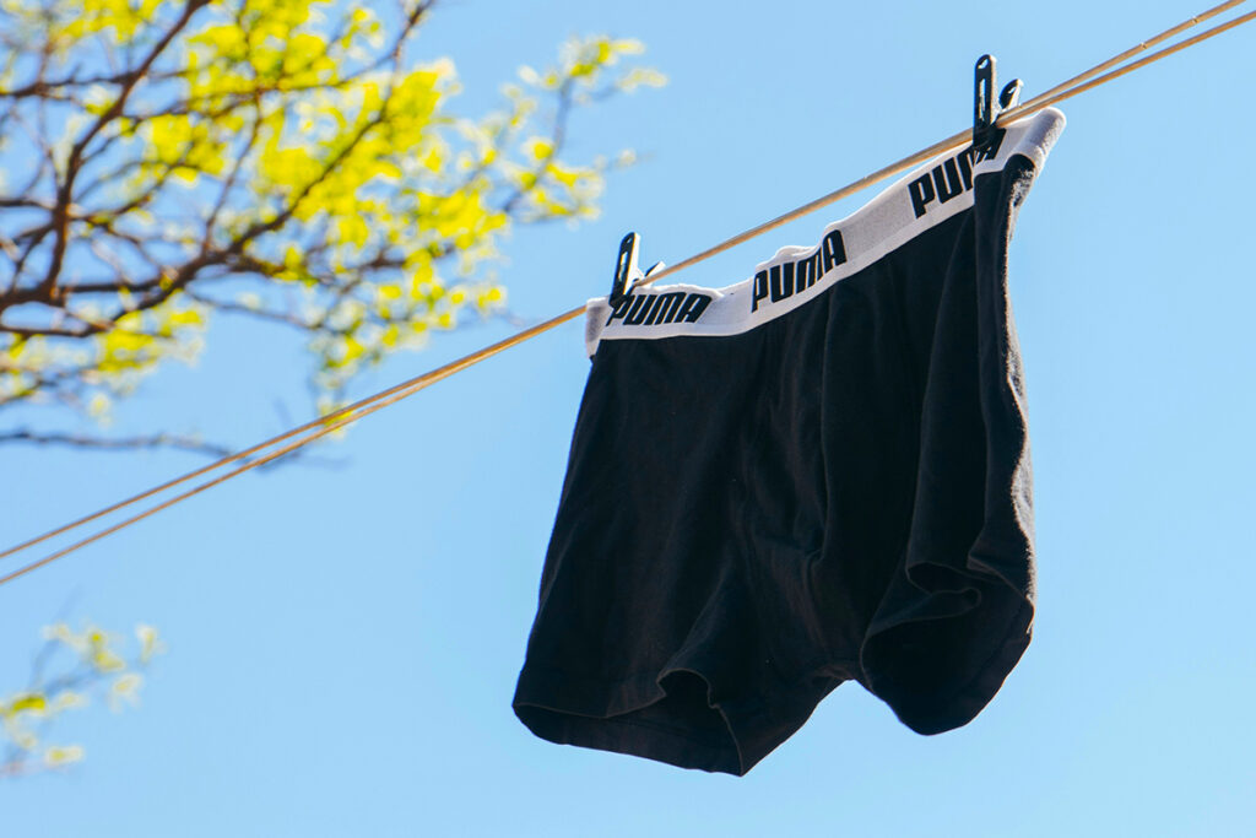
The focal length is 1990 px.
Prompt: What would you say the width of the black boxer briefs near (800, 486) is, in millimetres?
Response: About 334 millimetres

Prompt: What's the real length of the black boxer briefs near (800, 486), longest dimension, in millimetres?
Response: About 485 millimetres

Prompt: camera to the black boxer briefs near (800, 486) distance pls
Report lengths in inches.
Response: About 49.2 inches

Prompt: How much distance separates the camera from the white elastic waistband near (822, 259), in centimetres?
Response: About 131.1 centimetres

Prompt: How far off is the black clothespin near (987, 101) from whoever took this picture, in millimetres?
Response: About 1192 millimetres

